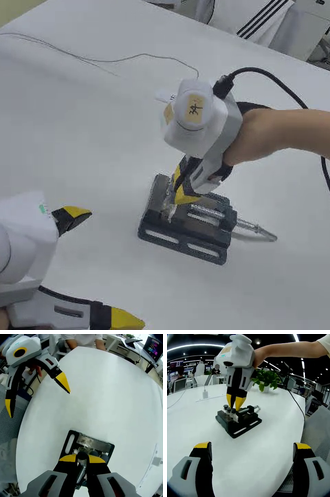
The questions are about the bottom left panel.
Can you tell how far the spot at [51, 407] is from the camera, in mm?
206 mm.
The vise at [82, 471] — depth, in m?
0.131 m.
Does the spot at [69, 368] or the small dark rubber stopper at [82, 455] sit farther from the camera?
The spot at [69, 368].
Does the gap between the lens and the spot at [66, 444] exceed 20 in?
No.
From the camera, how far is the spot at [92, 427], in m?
0.193 m.
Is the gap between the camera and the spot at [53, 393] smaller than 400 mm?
Yes.
